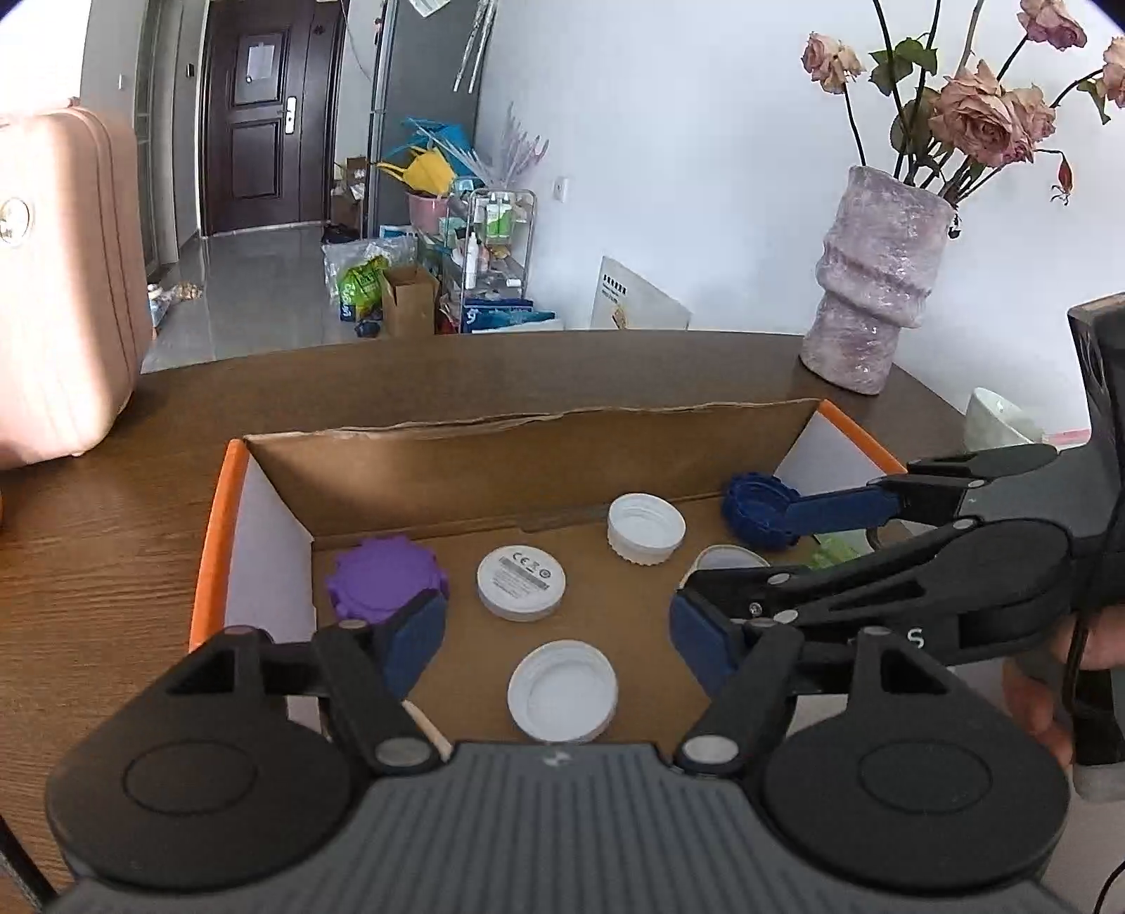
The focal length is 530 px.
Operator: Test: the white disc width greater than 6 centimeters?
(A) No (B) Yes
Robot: A
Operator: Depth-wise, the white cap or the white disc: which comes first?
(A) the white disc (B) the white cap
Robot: B
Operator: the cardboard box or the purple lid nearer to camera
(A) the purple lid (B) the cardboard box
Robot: B
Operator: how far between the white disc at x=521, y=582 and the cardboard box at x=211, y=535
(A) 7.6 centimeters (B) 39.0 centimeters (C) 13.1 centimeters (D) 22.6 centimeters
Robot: C
